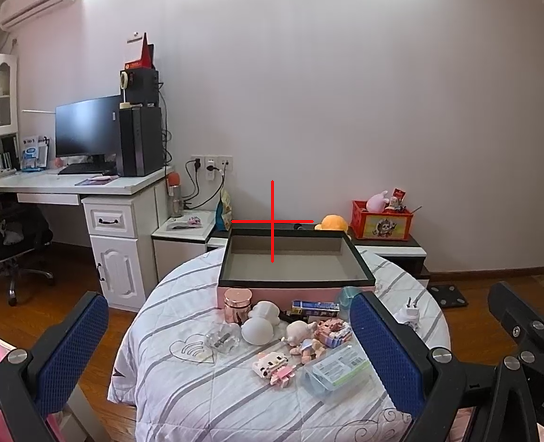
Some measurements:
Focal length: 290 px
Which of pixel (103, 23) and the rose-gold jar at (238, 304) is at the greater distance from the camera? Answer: pixel (103, 23)
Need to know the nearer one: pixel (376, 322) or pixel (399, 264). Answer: pixel (376, 322)
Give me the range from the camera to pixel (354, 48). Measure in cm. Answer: 144 cm
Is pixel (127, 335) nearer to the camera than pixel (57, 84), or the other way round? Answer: pixel (127, 335)
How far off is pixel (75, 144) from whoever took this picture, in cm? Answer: 151 cm
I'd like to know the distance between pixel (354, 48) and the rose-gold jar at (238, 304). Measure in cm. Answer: 161 cm
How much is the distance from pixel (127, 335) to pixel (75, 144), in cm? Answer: 162 cm
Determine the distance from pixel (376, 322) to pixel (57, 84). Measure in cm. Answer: 237 cm
